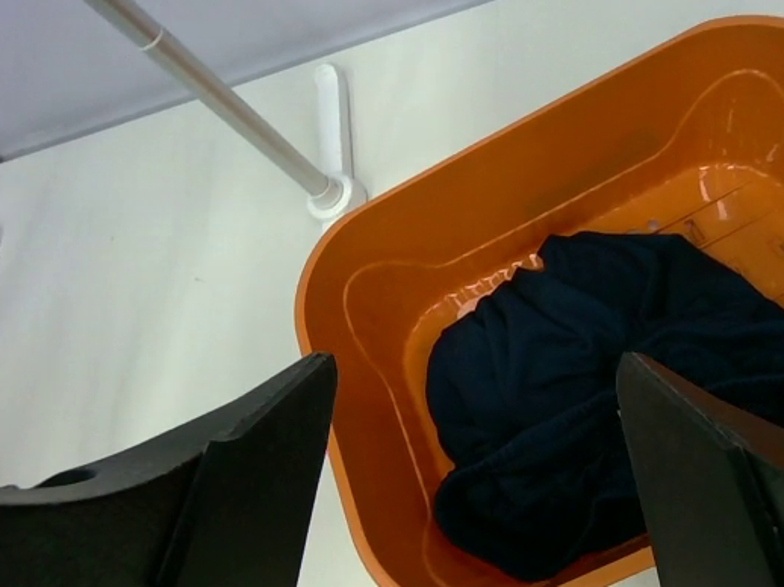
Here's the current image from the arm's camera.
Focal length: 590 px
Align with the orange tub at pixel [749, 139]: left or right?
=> Right, no doubt.
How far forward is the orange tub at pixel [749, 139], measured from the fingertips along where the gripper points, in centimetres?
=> About 30.5 centimetres.
